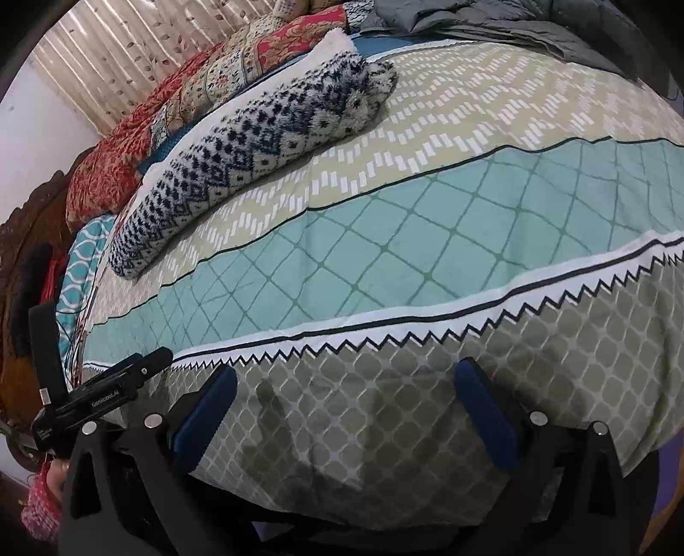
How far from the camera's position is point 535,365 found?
7.7 centimetres

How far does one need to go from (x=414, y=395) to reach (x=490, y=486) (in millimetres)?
54

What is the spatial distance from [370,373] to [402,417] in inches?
0.93

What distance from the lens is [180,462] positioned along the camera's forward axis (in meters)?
0.053

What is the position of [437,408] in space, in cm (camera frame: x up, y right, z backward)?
(-4.7, 3.7, -9.1)

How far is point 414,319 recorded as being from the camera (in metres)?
0.109

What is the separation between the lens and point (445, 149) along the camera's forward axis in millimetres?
135

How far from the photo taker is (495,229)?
0.105 meters

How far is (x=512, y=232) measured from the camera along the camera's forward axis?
100mm

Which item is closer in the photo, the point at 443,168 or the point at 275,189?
the point at 443,168

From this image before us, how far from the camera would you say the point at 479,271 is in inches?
4.03

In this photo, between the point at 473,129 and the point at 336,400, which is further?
the point at 473,129

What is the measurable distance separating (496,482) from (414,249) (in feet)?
0.370

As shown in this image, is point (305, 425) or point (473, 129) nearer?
point (305, 425)

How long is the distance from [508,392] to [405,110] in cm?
21.1

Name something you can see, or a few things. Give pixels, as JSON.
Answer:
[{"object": "curtain", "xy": [128, 46]}]

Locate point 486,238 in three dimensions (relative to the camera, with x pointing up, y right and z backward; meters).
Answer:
(0.024, 0.066, -0.106)

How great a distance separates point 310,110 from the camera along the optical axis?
165 millimetres
